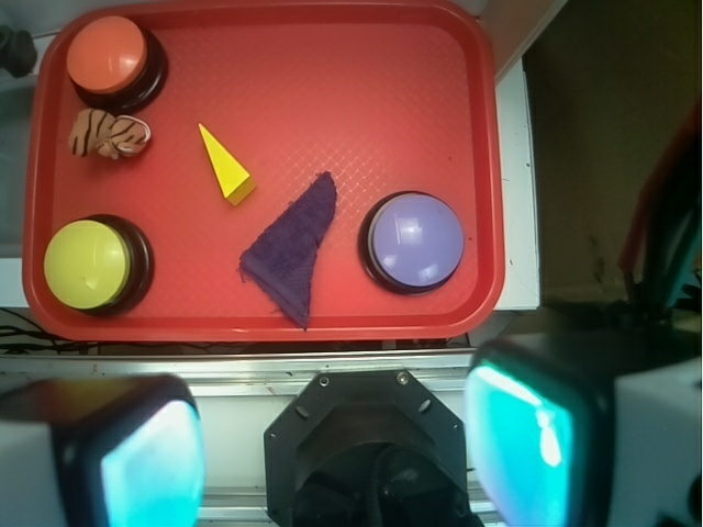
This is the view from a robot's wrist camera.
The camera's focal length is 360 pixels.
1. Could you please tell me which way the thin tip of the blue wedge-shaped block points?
The wedge-shaped block is actually yellow, not blue, and its thin tip points toward the upper left of the photo.
2. How long would a straight line from the yellow button at (90, 266) to the dark blue cloth at (290, 254) be (centimeters)? Format: JSON
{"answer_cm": 15.4}
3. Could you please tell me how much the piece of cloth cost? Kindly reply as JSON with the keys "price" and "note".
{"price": null, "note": "The price of the cloth can't be told from the photo."}
4. What depth would a depth sensor at the camera report for the orange button at (107, 59) (centimeters)? Format: JSON
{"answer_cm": 27.5}
5. how far away is the striped plush tiger at (107, 132) from the camera in this shot
Report lengths in centimeters. Format: JSON
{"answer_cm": 27.5}
6. distance from the orange button at (107, 59) to the red tray at (363, 66) (centimeters)? Format: JSON
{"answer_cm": 21.4}
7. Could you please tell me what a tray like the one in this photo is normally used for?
A tray is normally used for holding or carrying several items together.
